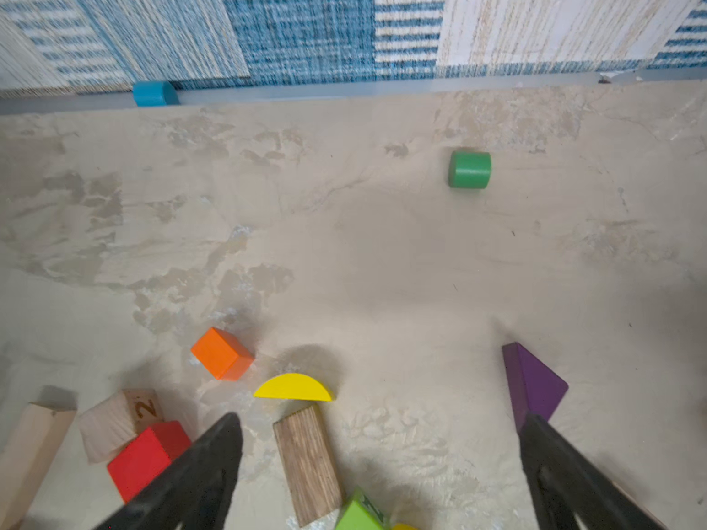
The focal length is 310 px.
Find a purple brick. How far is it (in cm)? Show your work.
Pixel: (537, 388)
Endpoints: (509, 387), (560, 378)
Apparent size = sqrt((560 - 509)^2 + (387 - 378)^2) = 52 px
Real size ≈ 3.4 cm
Distance from the camera = focal length * real size / apparent size = 310 * 3.4 / 52 = 20.3 cm
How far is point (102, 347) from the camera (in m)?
0.239
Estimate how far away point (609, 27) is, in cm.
32.2
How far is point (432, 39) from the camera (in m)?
0.326
